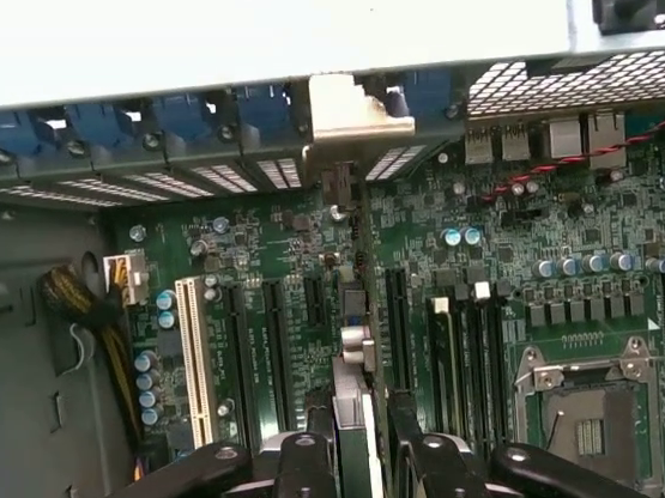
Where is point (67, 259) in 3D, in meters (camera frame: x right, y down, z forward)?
(-0.113, 0.004, 0.199)

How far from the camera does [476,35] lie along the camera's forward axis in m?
0.089

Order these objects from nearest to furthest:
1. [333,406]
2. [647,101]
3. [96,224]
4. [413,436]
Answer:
1. [413,436]
2. [333,406]
3. [647,101]
4. [96,224]

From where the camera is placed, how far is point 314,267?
0.782ft

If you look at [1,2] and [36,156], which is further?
[36,156]

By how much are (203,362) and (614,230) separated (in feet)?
0.715

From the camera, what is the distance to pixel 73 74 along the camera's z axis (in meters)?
0.086

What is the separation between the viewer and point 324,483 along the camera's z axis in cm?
8.7

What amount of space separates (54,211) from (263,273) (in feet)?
0.313

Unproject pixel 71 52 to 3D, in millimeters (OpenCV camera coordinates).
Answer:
(-47, -36, 85)

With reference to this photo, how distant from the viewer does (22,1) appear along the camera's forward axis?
0.276 ft

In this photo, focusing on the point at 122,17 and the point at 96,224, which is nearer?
the point at 122,17

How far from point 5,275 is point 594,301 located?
256 millimetres

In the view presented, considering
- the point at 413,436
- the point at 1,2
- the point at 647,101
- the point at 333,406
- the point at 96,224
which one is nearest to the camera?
the point at 1,2

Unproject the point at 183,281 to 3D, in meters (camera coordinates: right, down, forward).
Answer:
(-0.071, 0.016, 0.224)

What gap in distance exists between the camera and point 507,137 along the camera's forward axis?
22.3 centimetres

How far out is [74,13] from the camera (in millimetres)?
85

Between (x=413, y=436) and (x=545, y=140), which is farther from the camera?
(x=545, y=140)

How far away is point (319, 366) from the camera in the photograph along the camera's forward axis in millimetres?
239

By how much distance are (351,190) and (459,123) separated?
0.036 metres

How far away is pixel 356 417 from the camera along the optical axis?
132 millimetres

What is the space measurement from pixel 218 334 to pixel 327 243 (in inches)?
2.82

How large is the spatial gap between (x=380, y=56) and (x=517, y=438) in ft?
0.729
